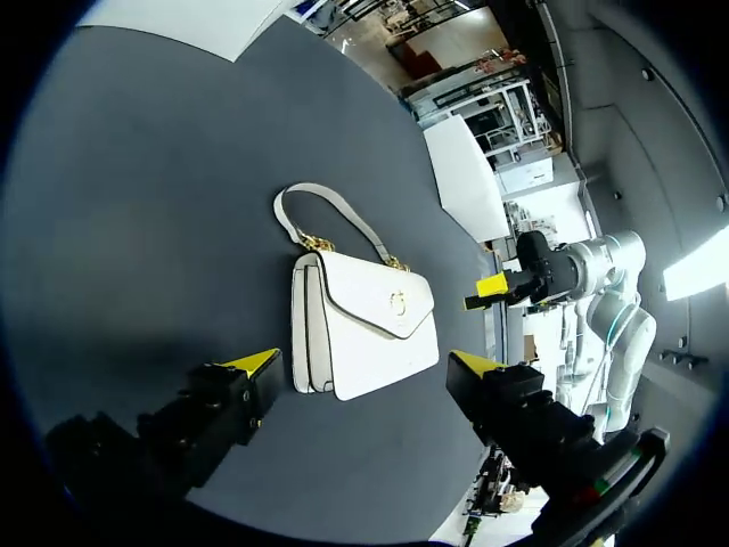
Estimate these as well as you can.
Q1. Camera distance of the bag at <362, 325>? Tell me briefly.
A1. Roughly 22.6 centimeters.

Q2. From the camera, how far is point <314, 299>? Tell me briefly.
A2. Approximately 20.9 centimeters.

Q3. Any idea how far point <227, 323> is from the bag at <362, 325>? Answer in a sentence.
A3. My estimate is 12.5 centimeters.

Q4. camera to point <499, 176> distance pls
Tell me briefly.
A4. Maybe 403.4 centimeters.

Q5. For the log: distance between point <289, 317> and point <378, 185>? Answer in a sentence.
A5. It's about 28.5 centimeters.

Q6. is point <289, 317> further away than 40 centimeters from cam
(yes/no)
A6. No

